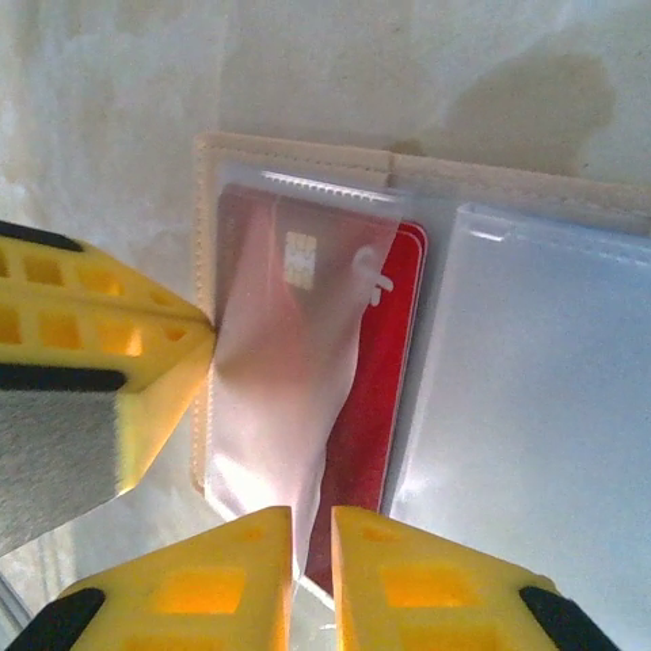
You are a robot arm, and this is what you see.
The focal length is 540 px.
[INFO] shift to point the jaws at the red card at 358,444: Right 0.01 m, up 0.00 m.
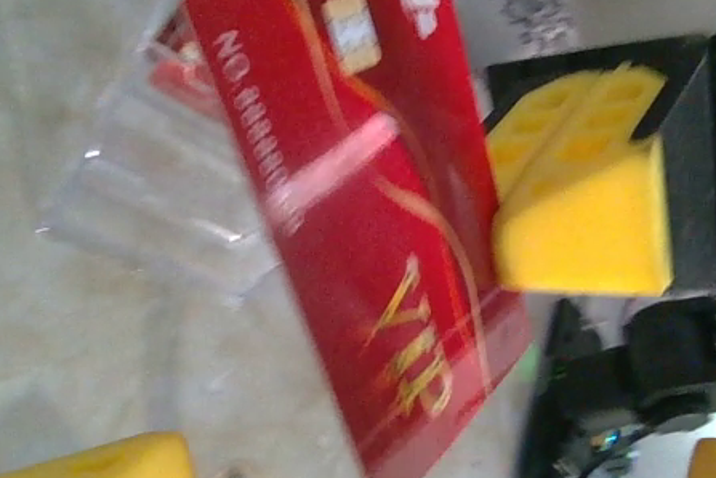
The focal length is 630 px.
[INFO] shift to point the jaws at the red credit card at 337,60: Left 0.02 m, up 0.05 m.
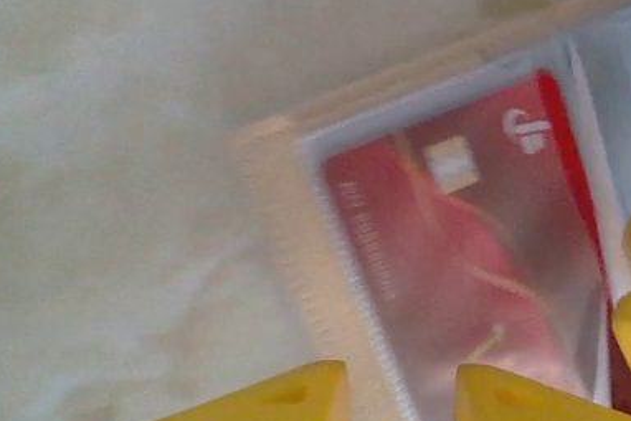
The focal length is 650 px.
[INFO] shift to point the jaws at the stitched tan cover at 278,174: Left 0.03 m, up 0.01 m.
